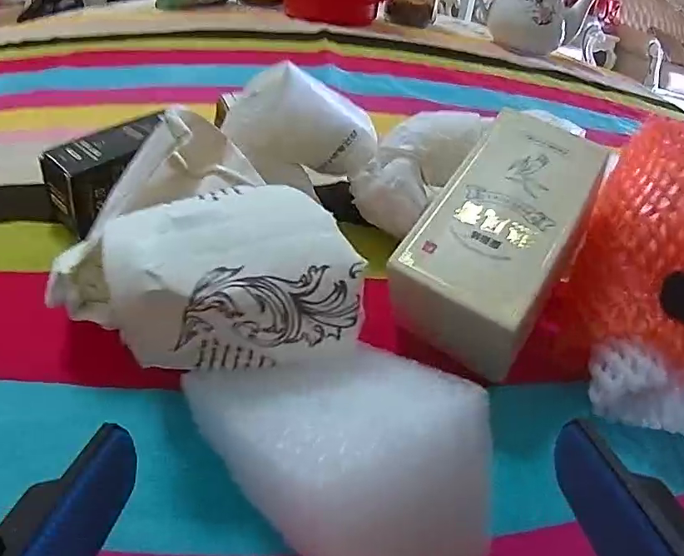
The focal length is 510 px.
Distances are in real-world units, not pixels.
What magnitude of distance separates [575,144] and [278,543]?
174 mm

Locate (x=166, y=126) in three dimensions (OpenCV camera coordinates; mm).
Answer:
(-59, -51, 161)

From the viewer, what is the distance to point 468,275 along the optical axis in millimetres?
161

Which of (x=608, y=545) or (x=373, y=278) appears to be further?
(x=373, y=278)

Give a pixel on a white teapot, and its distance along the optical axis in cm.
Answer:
[532, 3], 63.5 cm

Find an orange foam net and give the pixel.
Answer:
(657,270)

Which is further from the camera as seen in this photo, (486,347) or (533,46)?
(533,46)

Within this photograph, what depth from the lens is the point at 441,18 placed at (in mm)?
813

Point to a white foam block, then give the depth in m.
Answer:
[349, 486], 0.098 m

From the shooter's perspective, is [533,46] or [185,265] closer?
[185,265]

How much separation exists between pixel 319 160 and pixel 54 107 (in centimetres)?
26.6

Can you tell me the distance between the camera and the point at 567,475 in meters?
0.104

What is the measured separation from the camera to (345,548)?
9.6 cm

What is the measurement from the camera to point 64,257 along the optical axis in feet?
0.550

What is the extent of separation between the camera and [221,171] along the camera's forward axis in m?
0.180

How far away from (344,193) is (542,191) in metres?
0.137

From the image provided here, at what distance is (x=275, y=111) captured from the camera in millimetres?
206

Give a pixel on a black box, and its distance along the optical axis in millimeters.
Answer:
(91,161), 218 millimeters

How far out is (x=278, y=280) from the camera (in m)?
0.123

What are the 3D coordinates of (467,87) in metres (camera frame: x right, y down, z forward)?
(0.129, -0.196, 0.493)

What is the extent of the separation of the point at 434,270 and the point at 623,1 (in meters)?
4.267
